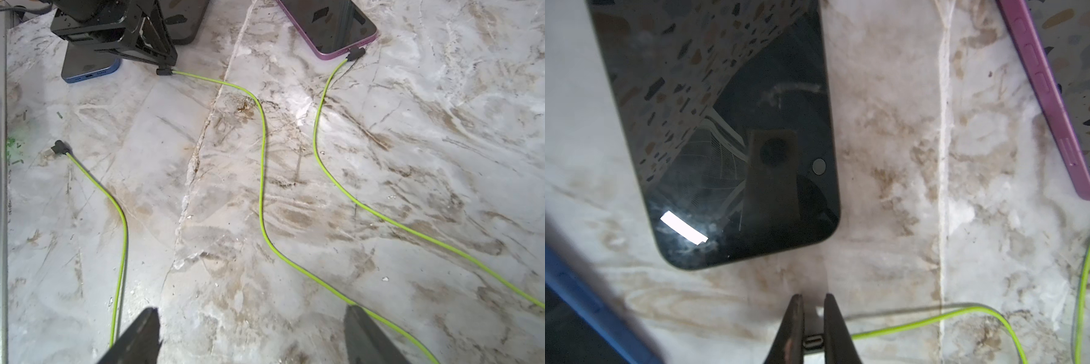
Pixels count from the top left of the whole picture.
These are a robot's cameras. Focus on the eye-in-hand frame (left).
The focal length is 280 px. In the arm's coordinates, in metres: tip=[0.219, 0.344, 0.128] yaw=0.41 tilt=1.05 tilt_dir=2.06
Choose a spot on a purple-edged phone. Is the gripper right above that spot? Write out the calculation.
Purple-edged phone: pixel (324, 9)
Where the gripper would land: (275, 341)
Offset right in the image ≈ 0.069 m
Offset up in the image ≈ 0.306 m
Image right, in the arm's axes = (cos(yaw), sin(yaw)) = (cos(0.41), sin(0.41)) = (0.917, 0.399)
Image up, in the arm's axes = (-sin(yaw), cos(yaw)) = (-0.399, 0.917)
Move = offset right * image right + offset up * image up = 0.069 * (0.917, 0.399) + 0.306 * (-0.399, 0.917) = (-0.059, 0.308) m
Goal = tip + move = (0.219, 0.344) + (-0.059, 0.308) = (0.160, 0.652) m
Length of the move = sqrt((-0.059)^2 + 0.308^2) = 0.314 m
Lined up (within 0.02 m)? 0.314 >= 0.02, so no
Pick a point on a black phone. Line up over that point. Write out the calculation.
Black phone: pixel (189, 4)
Where the gripper would land: (275, 341)
Offset right in the image ≈ -0.098 m
Offset up in the image ≈ 0.354 m
Image right, in the arm's axes = (cos(yaw), sin(yaw)) = (cos(0.41), sin(0.41)) = (0.917, 0.399)
Image up, in the arm's axes = (-sin(yaw), cos(yaw)) = (-0.399, 0.917)
Move = offset right * image right + offset up * image up = -0.098 * (0.917, 0.399) + 0.354 * (-0.399, 0.917) = (-0.231, 0.286) m
Goal = tip + move = (0.219, 0.344) + (-0.231, 0.286) = (-0.012, 0.630) m
Length of the move = sqrt((-0.231)^2 + 0.286^2) = 0.368 m
Lined up before the move (within 0.02 m)? 0.368 >= 0.02, so no
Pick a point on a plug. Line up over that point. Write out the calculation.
Plug: pixel (357, 54)
Where the gripper would land: (275, 341)
Offset right in the image ≈ 0.095 m
Offset up in the image ≈ 0.238 m
Image right, in the arm's axes = (cos(yaw), sin(yaw)) = (cos(0.41), sin(0.41)) = (0.917, 0.399)
Image up, in the arm's axes = (-sin(yaw), cos(yaw)) = (-0.399, 0.917)
Move = offset right * image right + offset up * image up = 0.095 * (0.917, 0.399) + 0.238 * (-0.399, 0.917) = (-0.008, 0.256) m
Goal = tip + move = (0.219, 0.344) + (-0.008, 0.256) = (0.211, 0.600) m
Length of the move = sqrt((-0.008)^2 + 0.256^2) = 0.256 m
Lined up before the move (within 0.02 m)? 0.256 >= 0.02, so no
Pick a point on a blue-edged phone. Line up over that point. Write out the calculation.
Blue-edged phone: pixel (91, 67)
Where the gripper would land: (275, 341)
Offset right in the image ≈ -0.210 m
Offset up in the image ≈ 0.262 m
Image right, in the arm's axes = (cos(yaw), sin(yaw)) = (cos(0.41), sin(0.41)) = (0.917, 0.399)
Image up, in the arm's axes = (-sin(yaw), cos(yaw)) = (-0.399, 0.917)
Move = offset right * image right + offset up * image up = -0.210 * (0.917, 0.399) + 0.262 * (-0.399, 0.917) = (-0.297, 0.156) m
Goal = tip + move = (0.219, 0.344) + (-0.297, 0.156) = (-0.078, 0.500) m
Length of the move = sqrt((-0.297)^2 + 0.156^2) = 0.335 m
Lined up before the move (within 0.02 m)? 0.335 >= 0.02, so no
